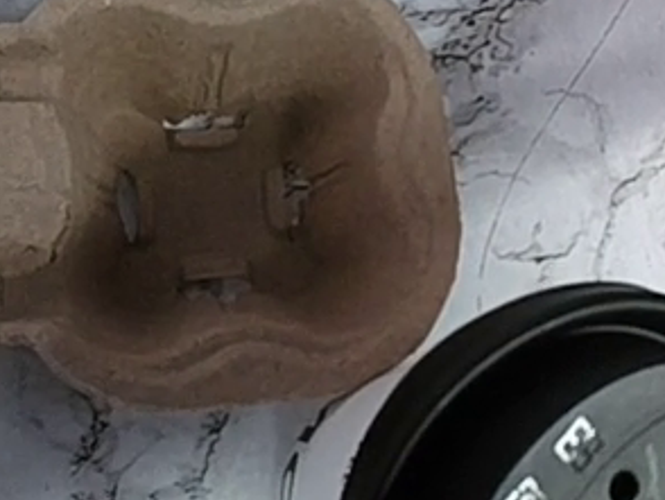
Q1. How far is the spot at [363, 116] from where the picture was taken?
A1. About 0.190 m.

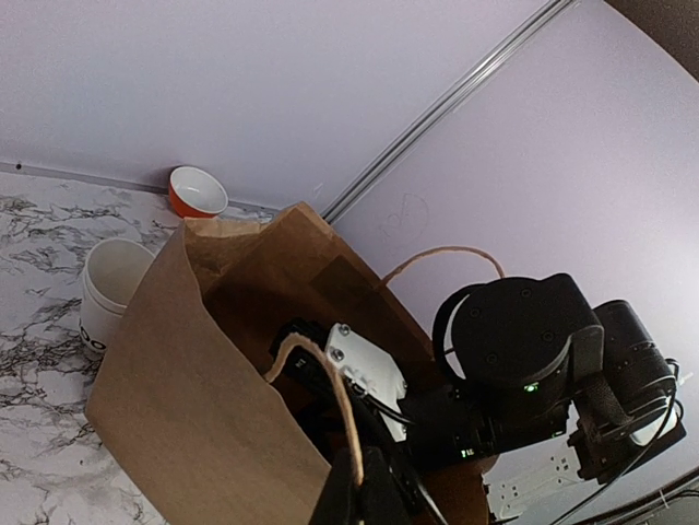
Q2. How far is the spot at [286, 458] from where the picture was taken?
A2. About 0.159 m.

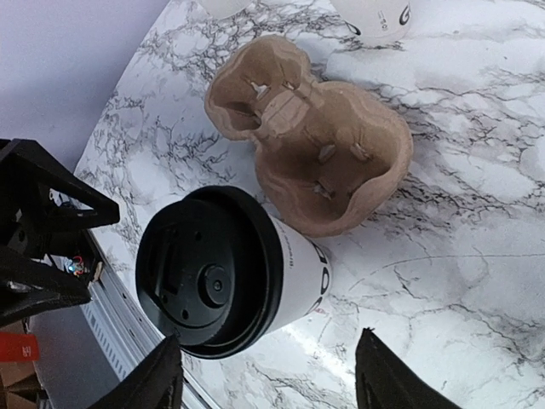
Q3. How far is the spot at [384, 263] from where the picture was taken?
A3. About 0.199 m.

